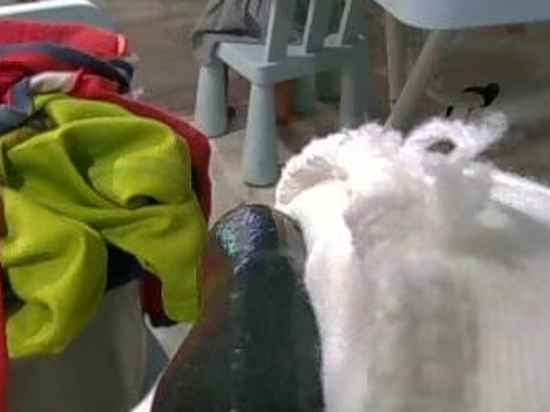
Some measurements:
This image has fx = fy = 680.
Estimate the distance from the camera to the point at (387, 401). 7.1 cm.
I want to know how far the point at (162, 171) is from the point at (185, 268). 5.8 cm.
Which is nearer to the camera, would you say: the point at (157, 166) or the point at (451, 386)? The point at (451, 386).
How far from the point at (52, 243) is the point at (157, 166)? 7.7 cm.
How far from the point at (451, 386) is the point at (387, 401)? 0.7 cm.
